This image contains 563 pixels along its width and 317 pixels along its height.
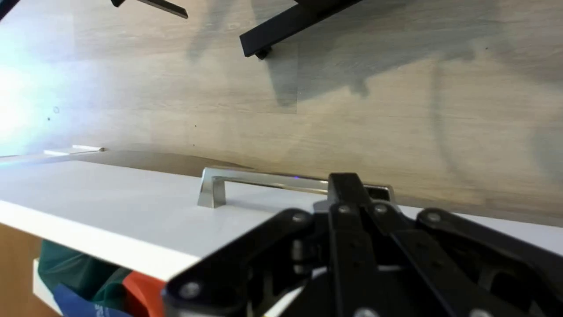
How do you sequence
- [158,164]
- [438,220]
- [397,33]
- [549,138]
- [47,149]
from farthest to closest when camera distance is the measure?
[47,149] → [158,164] → [397,33] → [549,138] → [438,220]

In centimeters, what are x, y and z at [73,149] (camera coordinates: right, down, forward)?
(-106.1, -5.2, 162.5)

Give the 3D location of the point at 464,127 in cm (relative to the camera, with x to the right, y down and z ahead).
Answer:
(47.1, -8.5, 84.3)

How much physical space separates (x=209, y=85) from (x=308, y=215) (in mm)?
1171

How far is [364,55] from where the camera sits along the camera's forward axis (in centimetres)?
93.8

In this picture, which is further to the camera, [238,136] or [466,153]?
[238,136]

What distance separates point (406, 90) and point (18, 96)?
2.11 metres

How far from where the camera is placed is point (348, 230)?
0.11m

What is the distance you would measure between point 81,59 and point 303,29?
1.20 metres

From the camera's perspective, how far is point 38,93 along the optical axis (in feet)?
5.77

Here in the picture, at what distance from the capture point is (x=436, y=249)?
0.311 feet

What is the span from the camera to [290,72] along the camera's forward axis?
3.457ft

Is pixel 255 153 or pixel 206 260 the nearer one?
pixel 206 260

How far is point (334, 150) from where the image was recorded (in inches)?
39.95

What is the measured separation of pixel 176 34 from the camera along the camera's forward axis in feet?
4.14

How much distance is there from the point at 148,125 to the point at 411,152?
1067 mm

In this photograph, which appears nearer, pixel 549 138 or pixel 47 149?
pixel 549 138

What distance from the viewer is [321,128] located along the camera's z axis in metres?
1.02

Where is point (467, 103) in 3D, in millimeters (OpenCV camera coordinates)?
(473, -144, 834)

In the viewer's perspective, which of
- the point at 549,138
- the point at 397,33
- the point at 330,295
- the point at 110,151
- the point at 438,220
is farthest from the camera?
the point at 110,151

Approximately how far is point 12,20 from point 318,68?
185.0 centimetres

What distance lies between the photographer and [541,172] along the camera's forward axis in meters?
0.78

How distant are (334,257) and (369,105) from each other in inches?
35.73
